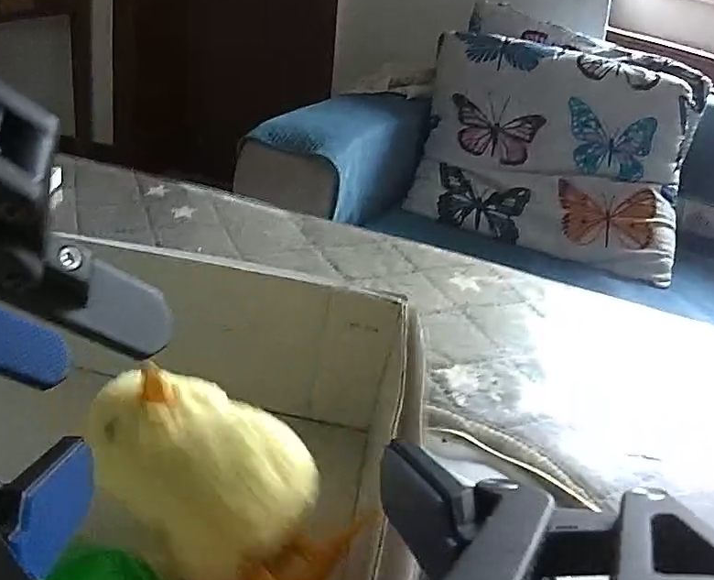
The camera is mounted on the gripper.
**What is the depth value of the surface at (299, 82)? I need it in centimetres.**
The surface at (299, 82) sits about 220.1 cm away.

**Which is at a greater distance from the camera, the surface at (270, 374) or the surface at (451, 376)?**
My answer is the surface at (451, 376).

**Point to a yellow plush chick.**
(210, 476)

